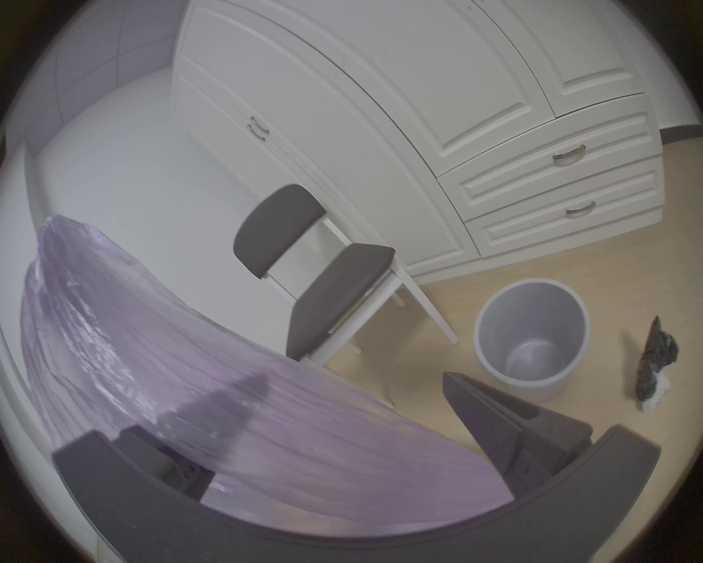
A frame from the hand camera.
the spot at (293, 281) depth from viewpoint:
116 cm
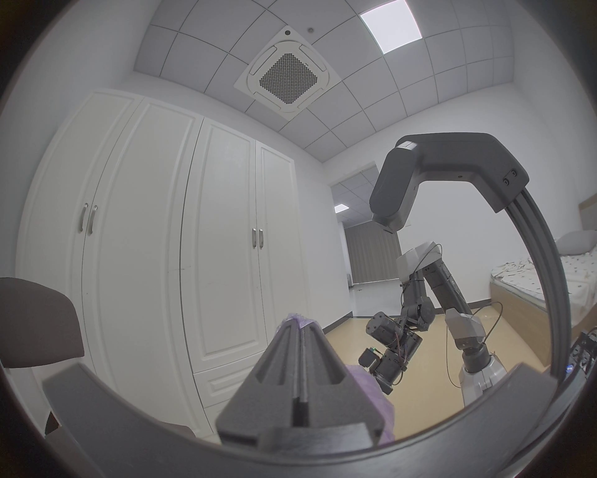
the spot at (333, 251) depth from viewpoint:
256 cm
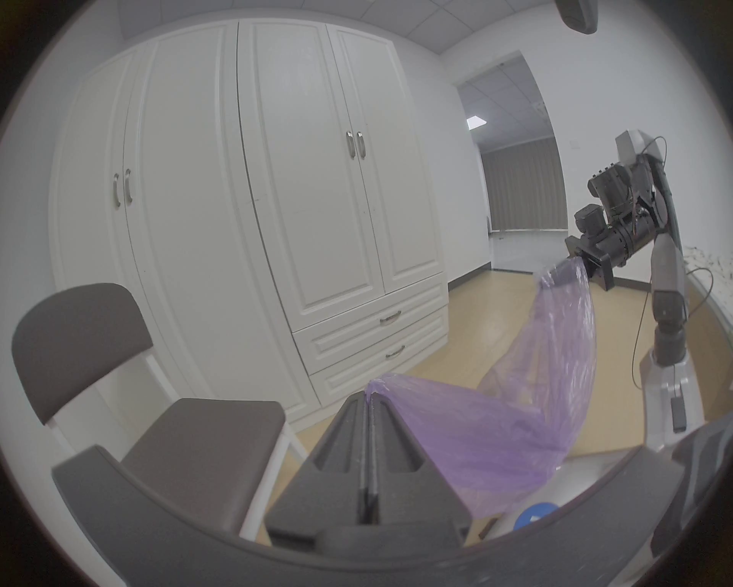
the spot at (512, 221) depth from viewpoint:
497 cm
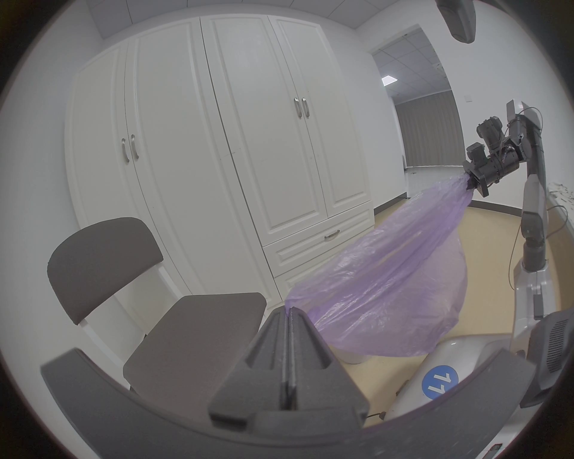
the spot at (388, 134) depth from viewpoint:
171 cm
